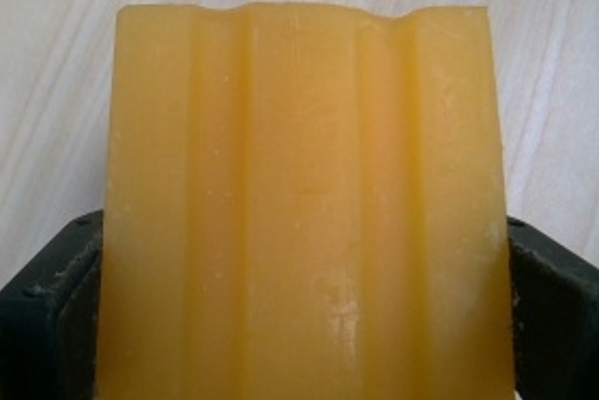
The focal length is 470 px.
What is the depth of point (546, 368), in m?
0.073
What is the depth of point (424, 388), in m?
0.074
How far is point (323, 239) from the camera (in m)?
0.076
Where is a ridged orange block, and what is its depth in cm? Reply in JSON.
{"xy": [305, 308], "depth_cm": 7.5}
